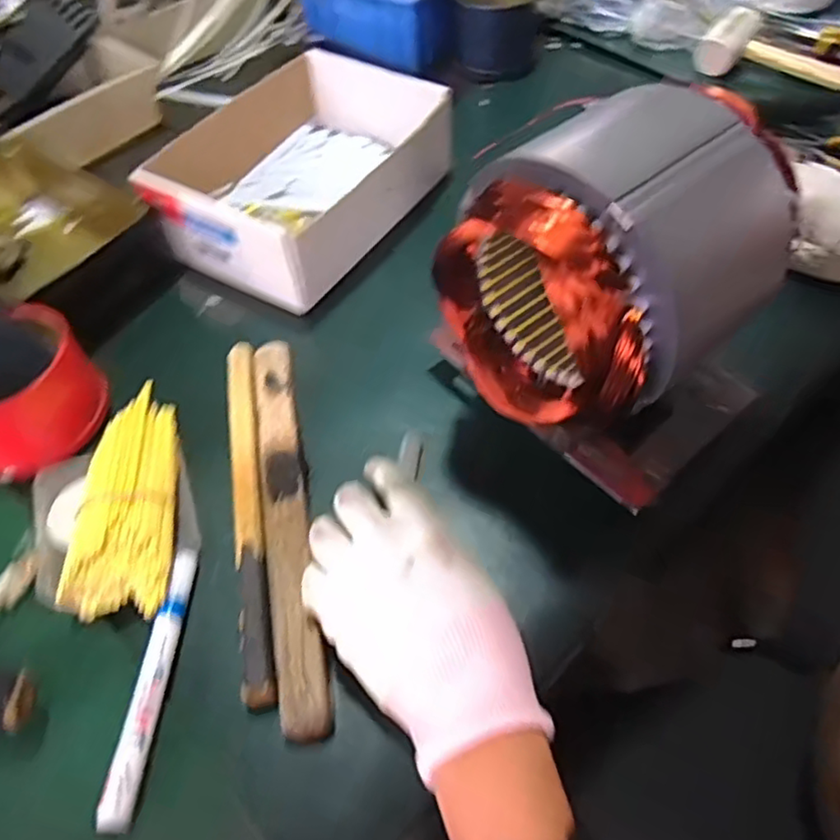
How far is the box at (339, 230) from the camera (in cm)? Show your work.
Edge pixels: (205, 275), (410, 76)
Actual size parallel to the image plane ≈ 26.2 cm
Apparent size = sqrt((410 - 205)^2 + (275 - 76)^2) = 286 px
Focal length ≈ 640 px
Distance = focal length * actual size / apparent size = 640 * 26.2 / 286 = 58.6 cm
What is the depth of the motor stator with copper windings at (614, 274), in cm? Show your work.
Edge pixels: (454, 347), (786, 155)
Actual size parallel to the image plane ≈ 21.7 cm
Apparent size = sqrt((786 - 454)^2 + (347 - 155)^2) = 384 px
Distance = focal length * actual size / apparent size = 640 * 21.7 / 384 = 36.2 cm
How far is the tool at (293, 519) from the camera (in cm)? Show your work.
Edge pixels: (269, 341), (308, 743)
Actual size parallel to the image plane ≈ 26.2 cm
Apparent size = sqrt((308 - 269)^2 + (743 - 341)^2) = 404 px
Distance = focal length * actual size / apparent size = 640 * 26.2 / 404 = 41.5 cm
